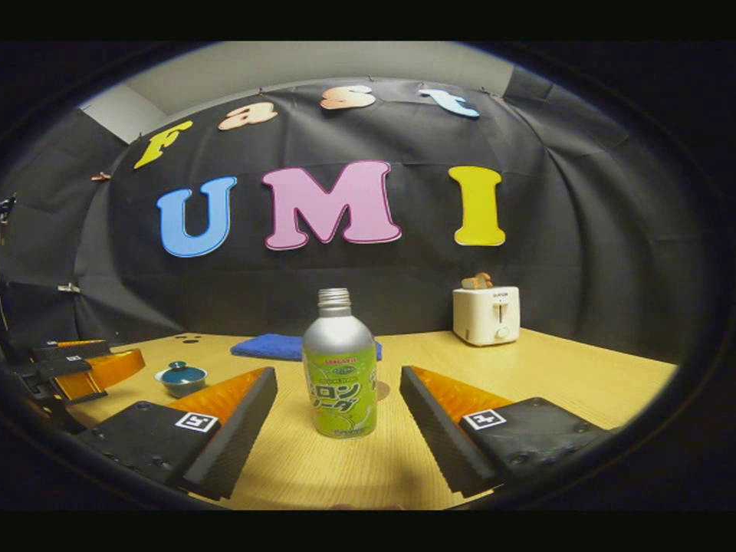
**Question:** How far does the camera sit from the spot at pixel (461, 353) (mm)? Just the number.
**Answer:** 482

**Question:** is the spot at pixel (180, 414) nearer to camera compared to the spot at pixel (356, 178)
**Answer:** Yes.

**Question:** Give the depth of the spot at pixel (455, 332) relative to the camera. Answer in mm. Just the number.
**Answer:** 663

